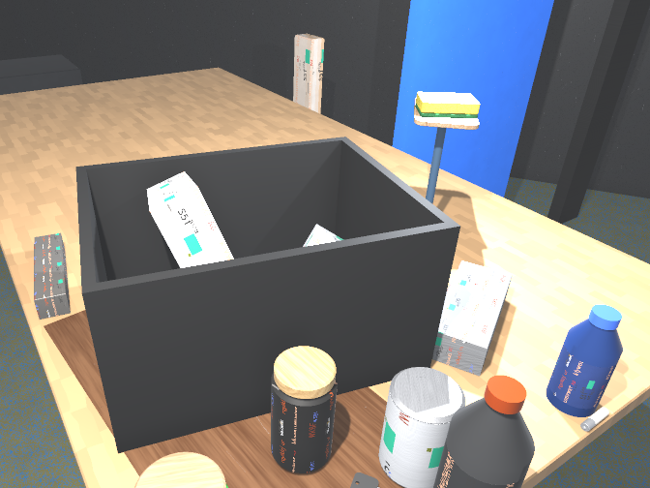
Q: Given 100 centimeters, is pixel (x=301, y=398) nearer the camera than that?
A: Yes.
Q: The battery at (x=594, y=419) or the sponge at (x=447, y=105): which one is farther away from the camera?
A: The sponge.
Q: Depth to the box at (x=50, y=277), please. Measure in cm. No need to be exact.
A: Around 78 centimeters.
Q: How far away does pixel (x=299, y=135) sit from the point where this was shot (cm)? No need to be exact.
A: Around 147 centimeters.
